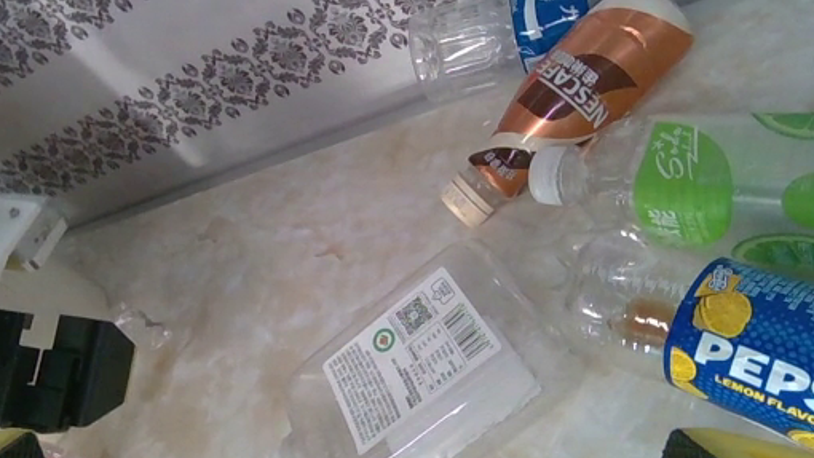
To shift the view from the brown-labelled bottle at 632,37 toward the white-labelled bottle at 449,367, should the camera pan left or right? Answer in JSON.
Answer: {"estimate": "left"}
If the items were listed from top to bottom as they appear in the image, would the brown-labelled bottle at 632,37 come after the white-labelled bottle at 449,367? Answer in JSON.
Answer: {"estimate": "no"}
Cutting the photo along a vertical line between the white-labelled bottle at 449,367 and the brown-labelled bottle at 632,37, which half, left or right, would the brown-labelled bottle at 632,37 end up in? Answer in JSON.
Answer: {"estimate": "right"}
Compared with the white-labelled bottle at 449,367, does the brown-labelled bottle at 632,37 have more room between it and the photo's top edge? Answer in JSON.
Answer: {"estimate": "no"}
